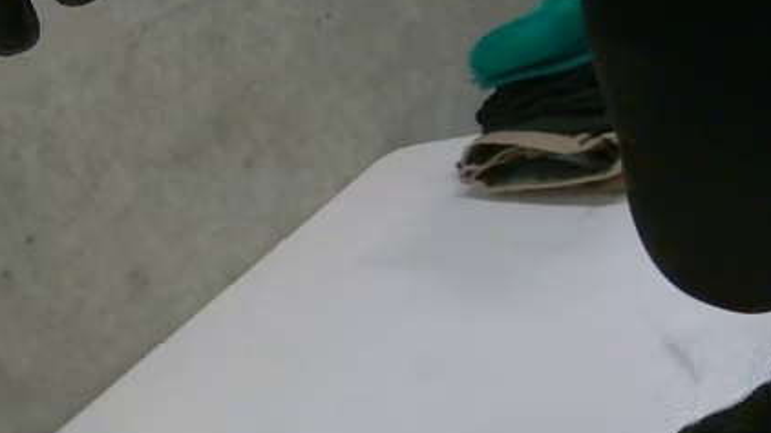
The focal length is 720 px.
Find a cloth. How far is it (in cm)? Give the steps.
Pixel: (506, 159)
Edges: (540, 132), (540, 189)
Size in pixels = 189 - 132 = 57 px
Real size ≈ 5.1 cm
Depth = focal length · real size / size in pixels = 720 · 5.1 / 57 = 64.4 cm
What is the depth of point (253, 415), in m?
0.546
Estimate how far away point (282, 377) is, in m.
0.579
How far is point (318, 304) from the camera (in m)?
0.673
